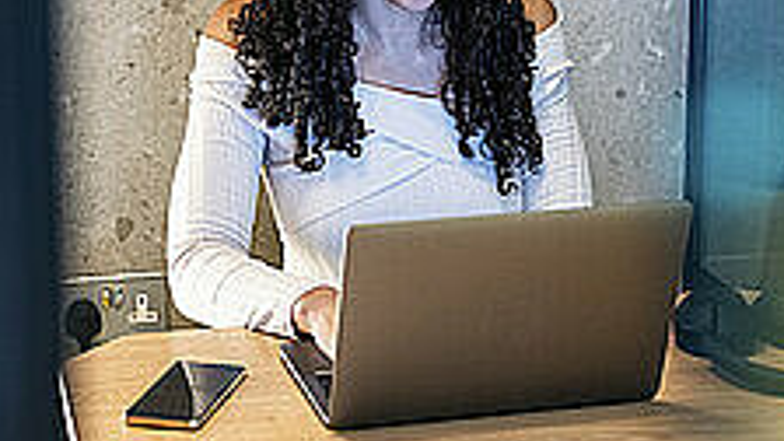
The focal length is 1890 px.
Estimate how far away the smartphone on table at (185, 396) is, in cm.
184.1
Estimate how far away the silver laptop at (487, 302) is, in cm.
171.9
